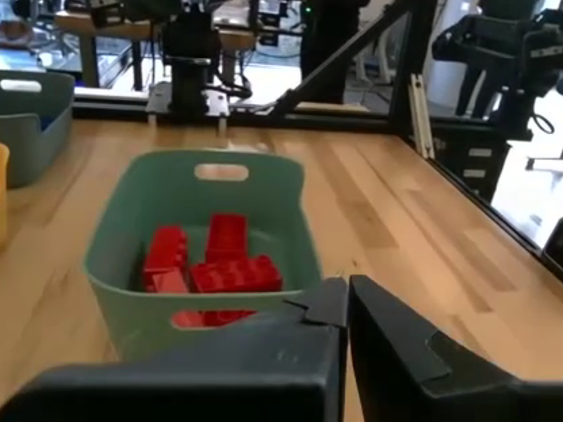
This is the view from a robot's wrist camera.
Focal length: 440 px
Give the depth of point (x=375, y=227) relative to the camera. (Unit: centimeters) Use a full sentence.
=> The distance from the camera to point (x=375, y=227) is 46.8 centimeters.
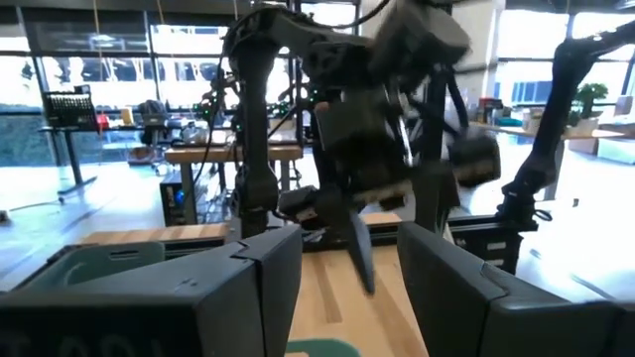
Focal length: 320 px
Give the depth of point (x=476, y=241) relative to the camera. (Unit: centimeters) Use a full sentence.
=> The distance from the camera to point (x=476, y=241) is 72.1 centimeters.
